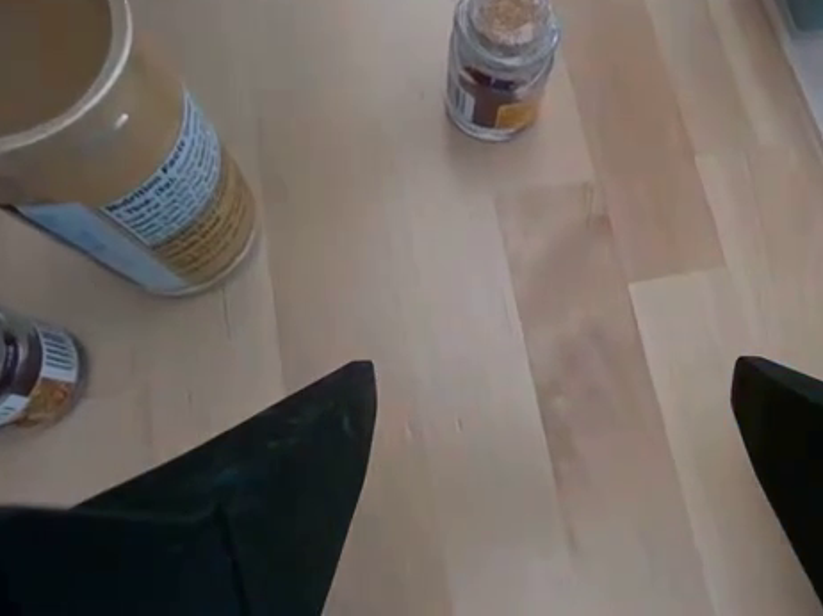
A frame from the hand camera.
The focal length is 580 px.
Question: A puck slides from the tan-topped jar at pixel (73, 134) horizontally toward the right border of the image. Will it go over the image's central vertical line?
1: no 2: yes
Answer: 2

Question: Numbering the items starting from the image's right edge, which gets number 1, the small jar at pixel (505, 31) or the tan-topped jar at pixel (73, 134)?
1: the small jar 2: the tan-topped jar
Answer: 1

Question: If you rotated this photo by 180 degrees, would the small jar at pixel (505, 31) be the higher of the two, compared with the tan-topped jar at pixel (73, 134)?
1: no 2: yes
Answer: 1

